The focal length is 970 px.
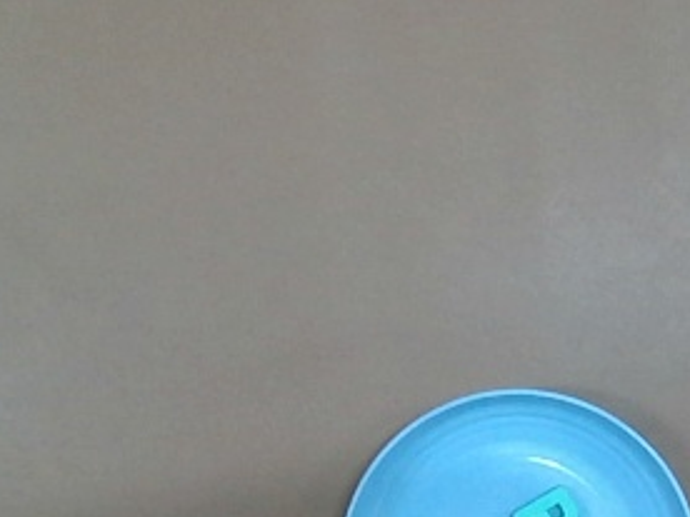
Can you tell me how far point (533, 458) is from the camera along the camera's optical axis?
0.526 metres

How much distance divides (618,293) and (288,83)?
8.89 inches

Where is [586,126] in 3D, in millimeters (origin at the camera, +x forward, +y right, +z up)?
(548, 138, 76)

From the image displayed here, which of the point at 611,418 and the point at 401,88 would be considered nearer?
the point at 611,418

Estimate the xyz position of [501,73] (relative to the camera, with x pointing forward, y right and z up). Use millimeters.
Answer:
(561, 90, 106)

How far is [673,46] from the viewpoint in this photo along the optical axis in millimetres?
542

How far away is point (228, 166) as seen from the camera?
23.13 inches

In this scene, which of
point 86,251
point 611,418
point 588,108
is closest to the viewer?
point 611,418

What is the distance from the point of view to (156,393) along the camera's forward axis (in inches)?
22.94

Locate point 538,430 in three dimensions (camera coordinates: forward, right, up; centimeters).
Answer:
(52.5, 10.8, -9.6)

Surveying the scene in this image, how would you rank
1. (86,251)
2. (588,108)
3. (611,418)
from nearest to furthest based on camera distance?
(611,418), (588,108), (86,251)

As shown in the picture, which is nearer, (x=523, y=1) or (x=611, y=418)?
(x=611, y=418)

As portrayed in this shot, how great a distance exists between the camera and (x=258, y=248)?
0.579 meters

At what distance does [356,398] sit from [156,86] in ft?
0.712

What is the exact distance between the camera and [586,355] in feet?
1.750

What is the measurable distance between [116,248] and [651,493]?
0.339 metres

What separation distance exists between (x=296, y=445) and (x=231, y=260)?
114 mm

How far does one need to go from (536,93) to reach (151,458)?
12.09 inches

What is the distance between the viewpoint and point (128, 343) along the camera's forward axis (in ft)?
1.933

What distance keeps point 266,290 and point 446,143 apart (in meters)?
0.134

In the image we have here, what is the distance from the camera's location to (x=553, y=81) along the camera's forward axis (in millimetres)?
554

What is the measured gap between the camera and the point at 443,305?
55.3 cm
